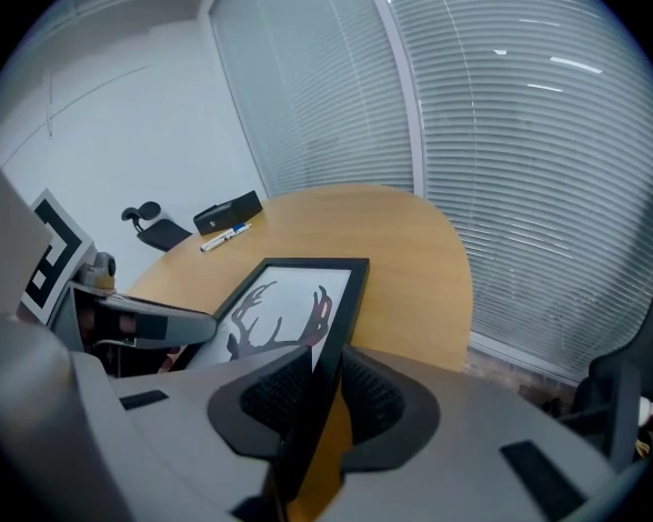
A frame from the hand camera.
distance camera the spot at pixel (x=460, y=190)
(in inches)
16.9in
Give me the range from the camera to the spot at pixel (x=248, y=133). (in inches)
39.4in
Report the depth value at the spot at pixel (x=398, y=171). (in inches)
21.5in
